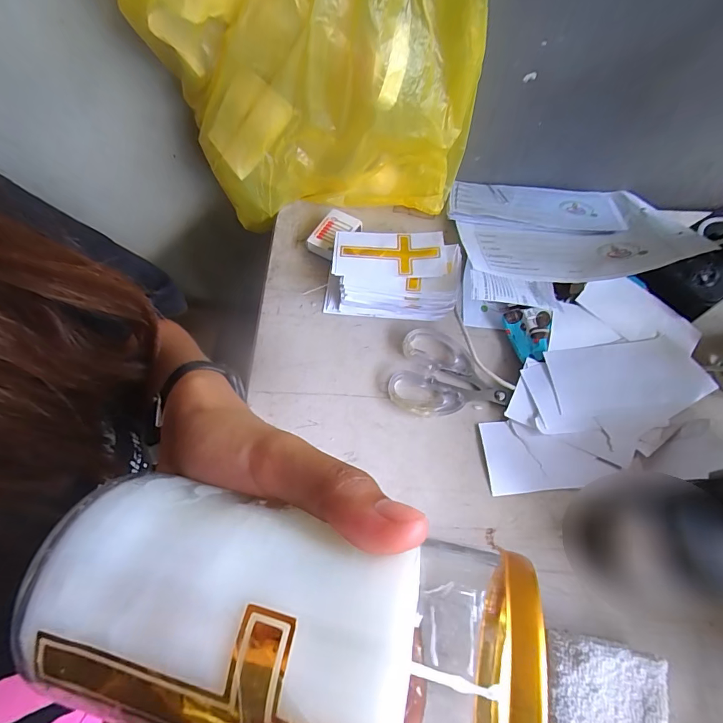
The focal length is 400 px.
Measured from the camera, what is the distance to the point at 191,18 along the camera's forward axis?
0.322m

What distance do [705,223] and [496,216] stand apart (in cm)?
20.5

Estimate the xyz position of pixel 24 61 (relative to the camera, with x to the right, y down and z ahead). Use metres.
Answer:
(-0.376, -0.334, 0.440)

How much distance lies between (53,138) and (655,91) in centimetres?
71.0

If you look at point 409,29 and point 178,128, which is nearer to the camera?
point 409,29

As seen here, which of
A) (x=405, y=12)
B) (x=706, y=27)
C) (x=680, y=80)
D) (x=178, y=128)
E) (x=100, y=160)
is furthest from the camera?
(x=100, y=160)

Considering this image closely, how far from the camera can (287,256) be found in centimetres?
42.4

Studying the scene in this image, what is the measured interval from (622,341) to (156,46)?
0.496m

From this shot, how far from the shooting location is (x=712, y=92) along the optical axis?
1.299 ft

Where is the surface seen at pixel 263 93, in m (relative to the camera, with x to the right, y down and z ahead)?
(-0.087, -0.239, 0.356)

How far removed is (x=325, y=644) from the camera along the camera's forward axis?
0.315 ft

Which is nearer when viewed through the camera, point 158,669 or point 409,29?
point 158,669

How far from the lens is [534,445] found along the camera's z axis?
1.114 ft

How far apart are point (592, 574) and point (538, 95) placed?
1.472 feet

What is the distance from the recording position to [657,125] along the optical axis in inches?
16.91

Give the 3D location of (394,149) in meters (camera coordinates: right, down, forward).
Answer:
(0.032, -0.205, 0.386)

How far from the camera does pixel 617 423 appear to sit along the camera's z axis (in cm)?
34.0

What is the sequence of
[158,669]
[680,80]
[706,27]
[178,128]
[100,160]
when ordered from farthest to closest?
1. [100,160]
2. [178,128]
3. [680,80]
4. [706,27]
5. [158,669]

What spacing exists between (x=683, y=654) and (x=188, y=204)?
0.744m

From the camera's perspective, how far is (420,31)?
1.043 feet

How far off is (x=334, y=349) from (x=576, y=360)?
21.8 centimetres

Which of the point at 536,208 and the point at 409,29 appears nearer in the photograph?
the point at 409,29

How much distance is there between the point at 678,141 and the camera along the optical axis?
439 mm
